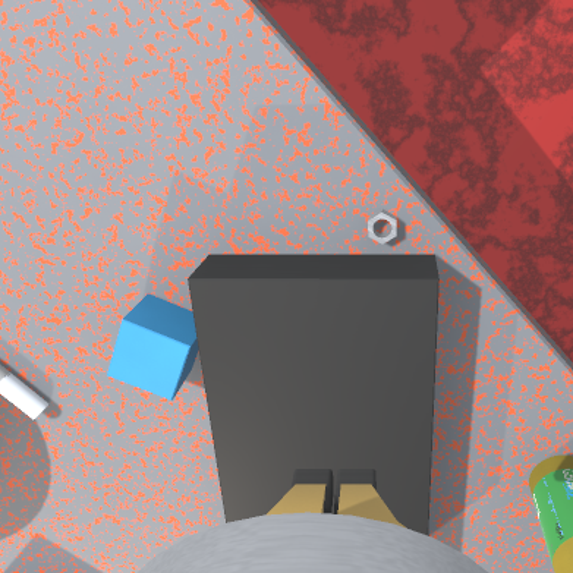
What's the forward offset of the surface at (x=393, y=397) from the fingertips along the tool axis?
17.9 centimeters.
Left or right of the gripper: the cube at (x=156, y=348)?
Left.
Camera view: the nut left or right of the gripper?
Right.
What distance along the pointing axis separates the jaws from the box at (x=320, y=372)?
18.1 centimeters.
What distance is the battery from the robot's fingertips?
33.7 centimeters.
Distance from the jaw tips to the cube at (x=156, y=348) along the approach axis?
18.7 centimeters.
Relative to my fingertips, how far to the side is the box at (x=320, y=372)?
Left: 2.0 centimeters.
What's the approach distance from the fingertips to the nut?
21.8 centimeters.
